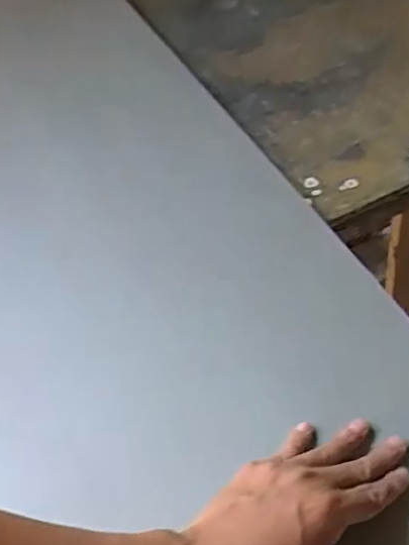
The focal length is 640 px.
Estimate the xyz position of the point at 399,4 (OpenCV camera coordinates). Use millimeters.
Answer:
(256, -347, 856)

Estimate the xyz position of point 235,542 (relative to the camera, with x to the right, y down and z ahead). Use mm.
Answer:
(17, 152, 344)

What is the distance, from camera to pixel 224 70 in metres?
0.821

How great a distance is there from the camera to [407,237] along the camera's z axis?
2.598 feet

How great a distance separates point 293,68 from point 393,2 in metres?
0.204

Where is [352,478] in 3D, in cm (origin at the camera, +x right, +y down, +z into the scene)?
(9.5, 13.1, 38.8)

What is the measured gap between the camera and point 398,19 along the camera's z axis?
2.750ft

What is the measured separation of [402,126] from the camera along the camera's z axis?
2.274ft

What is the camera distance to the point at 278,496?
0.356m

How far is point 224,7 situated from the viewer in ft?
3.019

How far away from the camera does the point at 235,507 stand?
14.19 inches

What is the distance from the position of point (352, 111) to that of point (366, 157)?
0.277ft

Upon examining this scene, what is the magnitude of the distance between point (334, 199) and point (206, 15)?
0.413 metres

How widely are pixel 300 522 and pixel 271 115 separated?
50.8 cm

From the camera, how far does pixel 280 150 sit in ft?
2.262

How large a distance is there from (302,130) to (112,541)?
19.98 inches

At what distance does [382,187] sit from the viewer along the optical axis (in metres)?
0.630

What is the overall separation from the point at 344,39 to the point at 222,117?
20.4 centimetres
